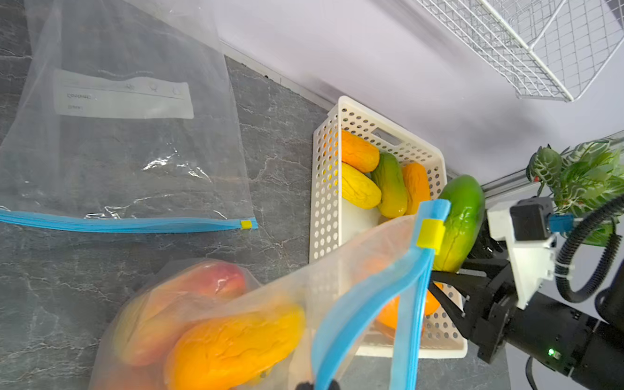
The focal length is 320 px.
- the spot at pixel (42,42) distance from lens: 14 inches
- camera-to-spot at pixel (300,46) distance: 21 inches
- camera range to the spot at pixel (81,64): 14 inches
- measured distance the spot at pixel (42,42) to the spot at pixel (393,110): 21 inches
